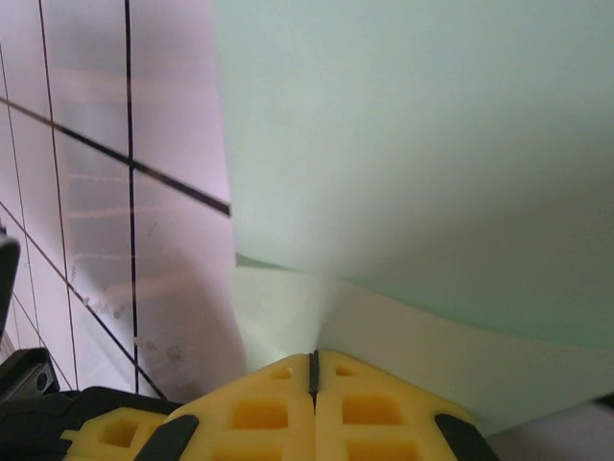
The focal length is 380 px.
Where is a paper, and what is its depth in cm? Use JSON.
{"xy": [510, 379], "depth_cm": 6.5}
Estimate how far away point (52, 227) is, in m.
0.247
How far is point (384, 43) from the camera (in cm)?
7.0
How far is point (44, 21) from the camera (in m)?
0.190
